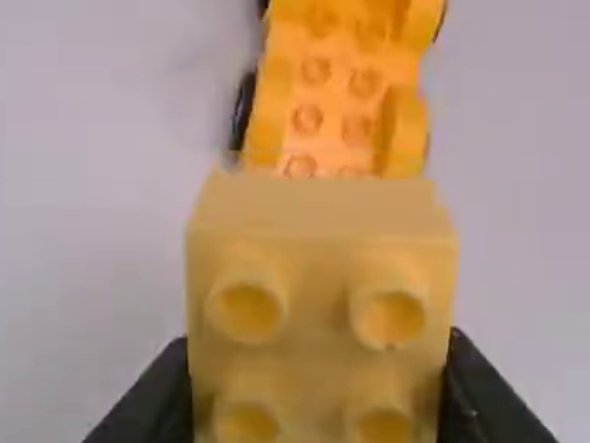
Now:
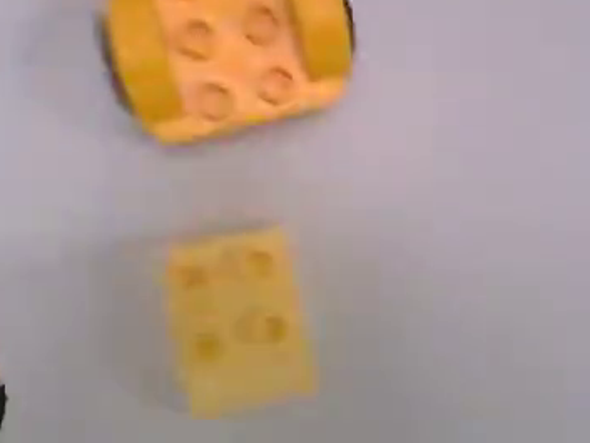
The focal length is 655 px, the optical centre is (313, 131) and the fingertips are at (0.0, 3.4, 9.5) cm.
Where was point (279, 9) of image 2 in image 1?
[375, 125]
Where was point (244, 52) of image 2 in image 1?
[337, 144]
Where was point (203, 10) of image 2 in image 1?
[321, 101]
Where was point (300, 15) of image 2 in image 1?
[392, 138]
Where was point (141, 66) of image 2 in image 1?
[267, 119]
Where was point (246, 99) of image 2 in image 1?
[325, 177]
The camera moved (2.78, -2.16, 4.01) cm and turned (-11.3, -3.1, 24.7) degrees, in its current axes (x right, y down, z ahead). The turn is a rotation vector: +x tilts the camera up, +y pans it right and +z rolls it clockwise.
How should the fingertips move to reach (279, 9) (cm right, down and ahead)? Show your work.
In image 1: (375, 125)
Lens distortion: small
Corrected for the turn = (375, 125) rotated by (11.3, 3.1, -24.7) degrees = (375, -37)
Disparity in x = 375 − 279 = 96 px
Pixels from centre = 375 − 313 = 62 px
Depth = (focal length × move right − pixels from centre × move ahead) ÷ disparity = (655 × 2.78 − 62 × 4.01) ÷ 96 = (1820.9 − 248.62) ÷ 96 = 1572.28 ÷ 96 = 16.4 cm
Right of the camera = (x − centre x) × depth ÷ focal length = (279 − 313) × 16.4 ÷ 655 = -0.9 cm
Down from the camera = (y − centre y) × depth ÷ focal length = (9 − 131) × 16.4 ÷ 655 = -3.1 cm
Offset = (right, down, depth) − fingertips = (-0.9, -3.1, 16.4) − (0.0, 3.4, 9.5) = (-0.9, -6.5, 6.9) cm
If I closed now, would that point be between the fingertips? no
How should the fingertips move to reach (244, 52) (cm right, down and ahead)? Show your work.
In image 1: (337, 144)
Lens distortion: small
Corrected for the turn = (337, 144) rotated by (11.3, 3.1, -24.7) degrees = (348, -2)
Disparity in x = 348 − 244 = 104 px
Pixels from centre = 348 − 313 = 35 px
Depth = (focal length × move right − pixels from centre × move ahead) ÷ disparity = (655 × 2.78 − 35 × 4.01) ÷ 104 = (1820.9 − 140.35) ÷ 104 = 1680.55 ÷ 104 = 16.2 cm
Right of the camera = (x − centre x) × depth ÷ focal length = (244 − 313) × 16.2 ÷ 655 = -1.7 cm
Down from the camera = (y − centre y) × depth ÷ focal length = (52 − 131) × 16.2 ÷ 655 = -2.0 cm
Offset = (right, down, depth) − fingertips = (-1.7, -2.0, 16.2) − (0.0, 3.4, 9.5) = (-1.7, -5.4, 6.7) cm
If I closed now, would that point be between the fingertips? no
